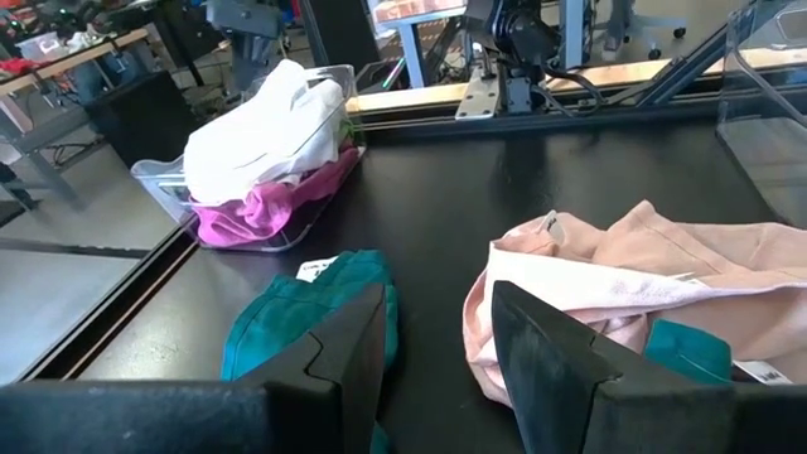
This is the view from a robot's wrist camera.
Input: For the longest reach from an image edge to the white tag located at [758, 370], should the arm enter from the left or right edge?
Output: Left
Input: Hooking the magenta towel located at [240, 222] and towing it rightward across the picture would take it which way, toward the centre or away from the centre?
Output: Toward the centre
Input: Suppose the magenta towel located at [240, 222] gets flicked horizontally so it leaves the picture as soon as possible. Does it go right or left?
Output: Left
